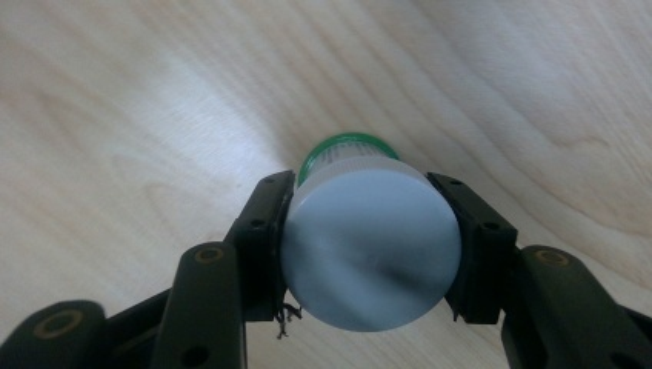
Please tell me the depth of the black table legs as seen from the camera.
No black table legs in view, so I can't say.
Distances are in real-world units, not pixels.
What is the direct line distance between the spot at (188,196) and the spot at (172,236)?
1.9 centimetres.
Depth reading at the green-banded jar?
7.6 centimetres.
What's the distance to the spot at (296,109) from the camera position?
11.8 centimetres.
